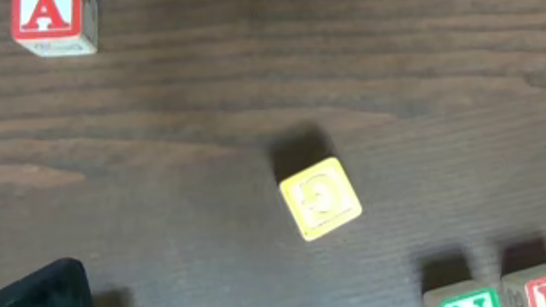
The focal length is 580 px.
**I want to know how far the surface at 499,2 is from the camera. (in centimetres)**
about 31.6 centimetres

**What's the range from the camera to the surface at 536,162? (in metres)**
about 0.308 metres

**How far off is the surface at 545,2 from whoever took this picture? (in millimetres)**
about 317 millimetres

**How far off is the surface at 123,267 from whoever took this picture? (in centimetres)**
about 30.1 centimetres

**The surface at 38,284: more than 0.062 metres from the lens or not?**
yes

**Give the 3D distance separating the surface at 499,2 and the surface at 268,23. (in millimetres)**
about 135 millimetres

